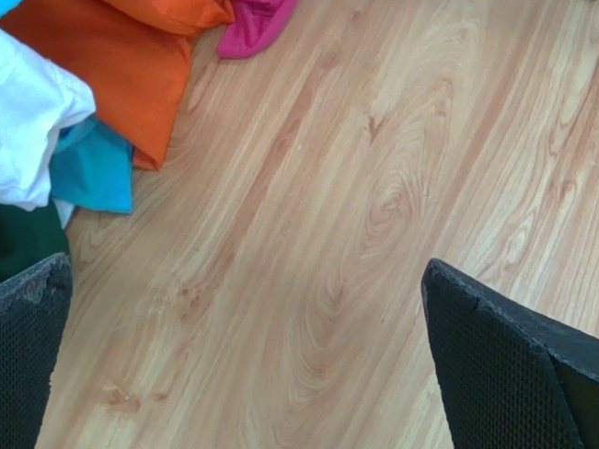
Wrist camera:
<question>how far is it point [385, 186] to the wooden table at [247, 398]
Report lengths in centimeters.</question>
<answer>18.6 centimeters</answer>
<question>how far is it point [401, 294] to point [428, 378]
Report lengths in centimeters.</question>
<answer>5.9 centimeters</answer>
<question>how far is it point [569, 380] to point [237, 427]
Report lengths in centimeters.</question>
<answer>36.3 centimeters</answer>
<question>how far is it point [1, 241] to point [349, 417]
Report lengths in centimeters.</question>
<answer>27.3 centimeters</answer>
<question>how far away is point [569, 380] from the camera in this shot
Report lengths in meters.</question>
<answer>0.085 meters</answer>
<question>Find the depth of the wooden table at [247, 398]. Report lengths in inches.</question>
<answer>16.7 inches</answer>
